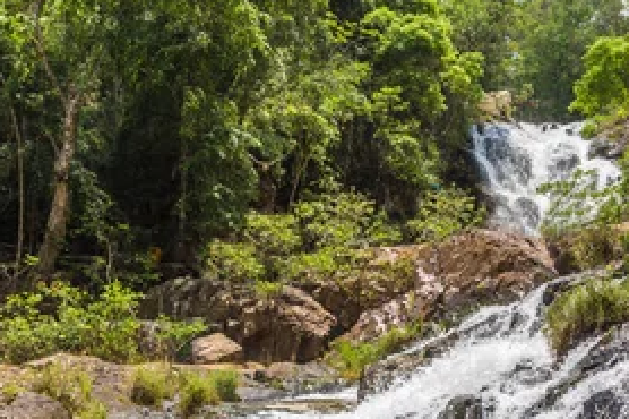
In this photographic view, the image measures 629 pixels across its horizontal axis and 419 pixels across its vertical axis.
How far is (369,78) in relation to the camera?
2476 centimetres

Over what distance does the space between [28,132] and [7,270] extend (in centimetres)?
337

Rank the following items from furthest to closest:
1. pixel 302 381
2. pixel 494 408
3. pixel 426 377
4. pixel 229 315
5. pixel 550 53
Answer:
1. pixel 550 53
2. pixel 229 315
3. pixel 302 381
4. pixel 426 377
5. pixel 494 408

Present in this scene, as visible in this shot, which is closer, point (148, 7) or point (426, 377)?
point (426, 377)

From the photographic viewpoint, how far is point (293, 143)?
1964cm

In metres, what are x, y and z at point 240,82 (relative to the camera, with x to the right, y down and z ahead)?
(-1.63, -2.88, 18.04)

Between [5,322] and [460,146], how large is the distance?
57.4 feet

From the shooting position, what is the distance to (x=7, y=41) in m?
18.4

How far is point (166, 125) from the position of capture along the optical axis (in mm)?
19036

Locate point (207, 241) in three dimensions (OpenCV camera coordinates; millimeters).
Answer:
(-2533, 807, 18577)

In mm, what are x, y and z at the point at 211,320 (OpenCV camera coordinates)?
(-2148, 2390, 16223)

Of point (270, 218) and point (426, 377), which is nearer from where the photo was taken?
point (426, 377)

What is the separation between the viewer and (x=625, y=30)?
149 feet

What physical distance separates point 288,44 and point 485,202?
9757 millimetres

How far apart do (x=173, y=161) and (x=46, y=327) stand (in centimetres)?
716

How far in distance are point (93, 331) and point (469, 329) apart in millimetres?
6773

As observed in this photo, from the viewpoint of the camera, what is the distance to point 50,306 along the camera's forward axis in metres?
16.7

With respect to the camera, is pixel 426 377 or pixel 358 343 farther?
pixel 358 343

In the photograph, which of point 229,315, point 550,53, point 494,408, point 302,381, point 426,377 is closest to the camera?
point 494,408

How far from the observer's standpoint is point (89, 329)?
13955 millimetres

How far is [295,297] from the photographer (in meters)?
16.2

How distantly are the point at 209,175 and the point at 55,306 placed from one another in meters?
4.47

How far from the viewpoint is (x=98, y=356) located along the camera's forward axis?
545 inches
